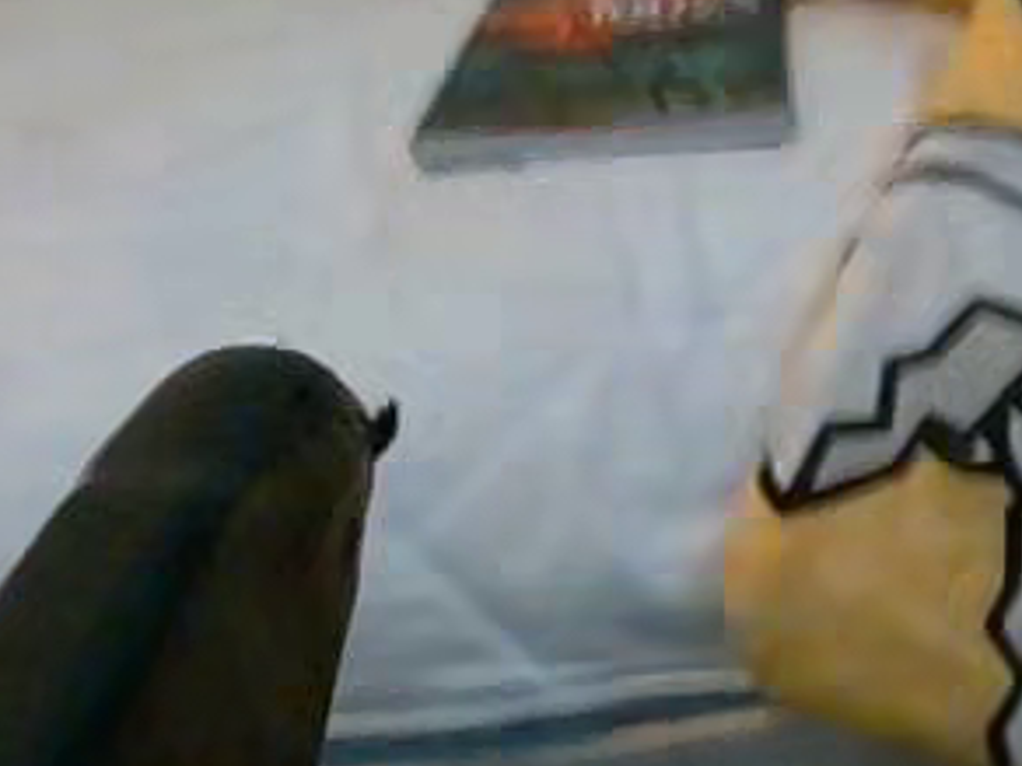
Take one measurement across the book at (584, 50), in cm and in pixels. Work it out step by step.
Actual size ≈ 14.0 cm
Opposite edges: (452, 62), (784, 34)
Size in the image = √((784 - 452)² + (62 - 34)²) = 333 px
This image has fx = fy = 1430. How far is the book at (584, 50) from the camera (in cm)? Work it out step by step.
Distance from the camera = focal length · actual size / size in the image = 1430 · 14.0 / 333 = 60.1 cm
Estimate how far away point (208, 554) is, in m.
0.07
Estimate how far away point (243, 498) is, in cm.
7.9
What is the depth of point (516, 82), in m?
0.57
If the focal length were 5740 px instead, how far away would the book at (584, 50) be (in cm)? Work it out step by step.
Distance from the camera = focal length · actual size / size in the image = 5740 · 14.0 / 333 = 241.3 cm
